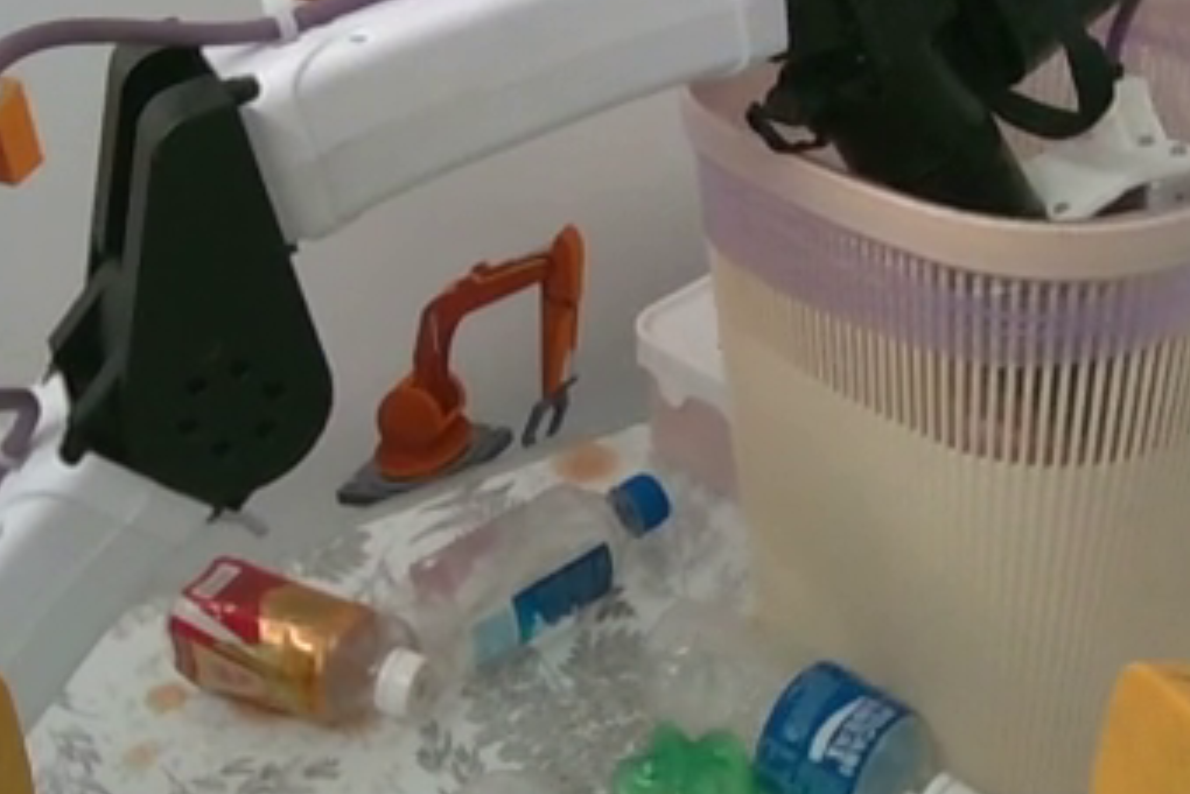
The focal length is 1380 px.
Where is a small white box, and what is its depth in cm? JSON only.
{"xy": [677, 334], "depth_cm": 81.2}
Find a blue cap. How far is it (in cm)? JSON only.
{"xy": [638, 501], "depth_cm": 76.0}
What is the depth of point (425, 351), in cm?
88.5
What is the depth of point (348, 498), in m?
0.903
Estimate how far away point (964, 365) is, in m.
0.470
